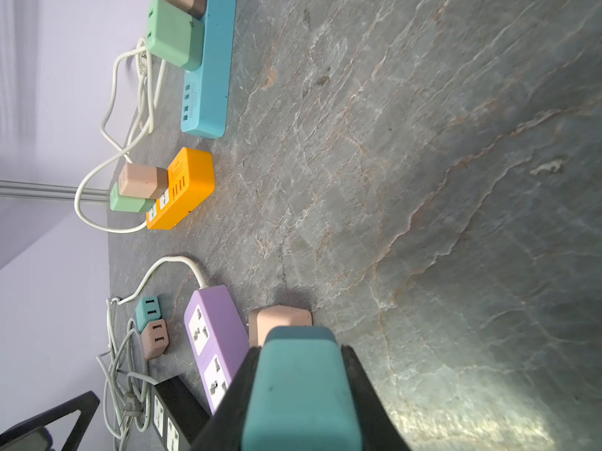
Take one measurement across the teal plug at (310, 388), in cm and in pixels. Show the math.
Physical size ≈ 2.4 cm
Endpoints: (252, 388), (349, 388)
Size in pixels = 349 − 252 = 97 px
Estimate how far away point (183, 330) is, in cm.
34.9
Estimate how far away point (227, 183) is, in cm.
27.5
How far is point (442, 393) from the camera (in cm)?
12.4
